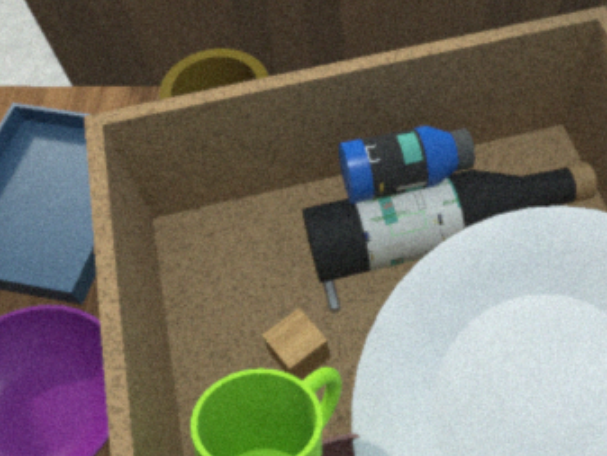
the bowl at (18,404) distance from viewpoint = 20 inches.
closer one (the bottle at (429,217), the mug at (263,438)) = The mug.
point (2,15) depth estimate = 79 inches.
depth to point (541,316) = 15 inches.
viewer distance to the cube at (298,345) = 19 inches.
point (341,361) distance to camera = 20 inches.
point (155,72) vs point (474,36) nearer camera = Point (474,36).
